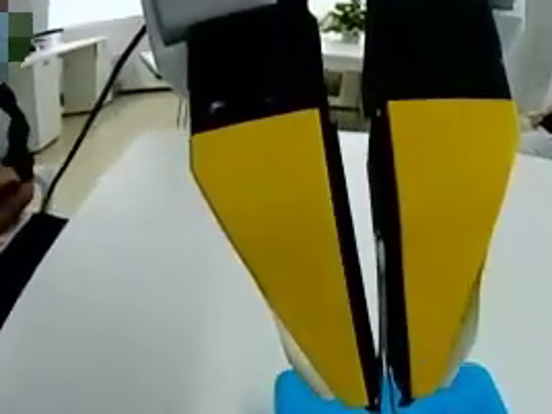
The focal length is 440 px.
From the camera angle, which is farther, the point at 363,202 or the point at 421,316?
the point at 363,202

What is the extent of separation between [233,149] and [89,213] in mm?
487

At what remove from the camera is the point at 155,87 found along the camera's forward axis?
4.58m

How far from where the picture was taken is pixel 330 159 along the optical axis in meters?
0.06

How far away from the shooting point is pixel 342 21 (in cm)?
303.6

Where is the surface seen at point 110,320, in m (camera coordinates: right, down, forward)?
(-0.139, 0.083, 0.331)

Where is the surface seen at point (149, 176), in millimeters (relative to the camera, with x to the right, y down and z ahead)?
(-178, -49, 594)

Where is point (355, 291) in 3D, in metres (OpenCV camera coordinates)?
(0.012, 0.013, 0.065)

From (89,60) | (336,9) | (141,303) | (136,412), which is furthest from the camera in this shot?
(89,60)

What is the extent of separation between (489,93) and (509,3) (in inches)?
0.90

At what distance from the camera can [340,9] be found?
9.955 ft

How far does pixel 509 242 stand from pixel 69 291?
0.47 meters

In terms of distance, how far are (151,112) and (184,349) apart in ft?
12.76

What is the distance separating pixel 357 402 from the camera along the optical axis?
0.06 metres

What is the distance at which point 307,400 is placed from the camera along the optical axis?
0.717 feet

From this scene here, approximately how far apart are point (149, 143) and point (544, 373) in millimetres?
666

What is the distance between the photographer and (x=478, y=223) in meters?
0.06

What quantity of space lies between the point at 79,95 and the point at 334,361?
14.676ft

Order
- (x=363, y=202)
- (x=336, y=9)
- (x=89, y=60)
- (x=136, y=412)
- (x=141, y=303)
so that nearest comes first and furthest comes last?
(x=136, y=412) → (x=141, y=303) → (x=363, y=202) → (x=336, y=9) → (x=89, y=60)

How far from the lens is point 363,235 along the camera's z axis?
0.45 meters

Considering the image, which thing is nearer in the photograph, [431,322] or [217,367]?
[431,322]

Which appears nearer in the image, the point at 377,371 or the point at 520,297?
the point at 377,371

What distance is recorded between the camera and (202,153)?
0.07 meters
